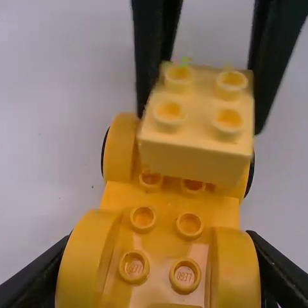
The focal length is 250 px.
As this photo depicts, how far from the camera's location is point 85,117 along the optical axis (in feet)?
0.492

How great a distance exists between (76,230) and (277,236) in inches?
3.26

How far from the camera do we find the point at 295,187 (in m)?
0.120

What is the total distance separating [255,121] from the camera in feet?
0.275

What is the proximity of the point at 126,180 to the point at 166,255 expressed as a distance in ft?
0.103

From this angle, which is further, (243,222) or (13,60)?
(13,60)

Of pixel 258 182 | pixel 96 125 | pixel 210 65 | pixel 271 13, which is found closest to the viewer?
pixel 271 13

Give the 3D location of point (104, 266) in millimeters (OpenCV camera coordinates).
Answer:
(-14, 33, 73)

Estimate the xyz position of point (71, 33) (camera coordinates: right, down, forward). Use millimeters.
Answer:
(-69, -101, 210)

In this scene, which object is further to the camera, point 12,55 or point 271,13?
point 12,55

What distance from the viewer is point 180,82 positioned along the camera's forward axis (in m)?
0.082

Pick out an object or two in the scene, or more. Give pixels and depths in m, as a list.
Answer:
- round studs (150,178): 0.097 m
- orange-yellow wheeled plastic chassis (167,202): 0.092 m
- pale yellow four-stud plastic brick (196,151): 0.073 m
- curved yellow fenders (117,151): 0.096 m

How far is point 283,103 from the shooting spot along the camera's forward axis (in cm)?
15.6

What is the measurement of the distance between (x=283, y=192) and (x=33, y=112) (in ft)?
0.482

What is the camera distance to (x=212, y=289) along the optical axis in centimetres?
7.0

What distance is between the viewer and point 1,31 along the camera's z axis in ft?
0.697

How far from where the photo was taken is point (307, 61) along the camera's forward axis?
18.2cm

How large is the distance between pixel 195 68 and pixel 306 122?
0.095 meters
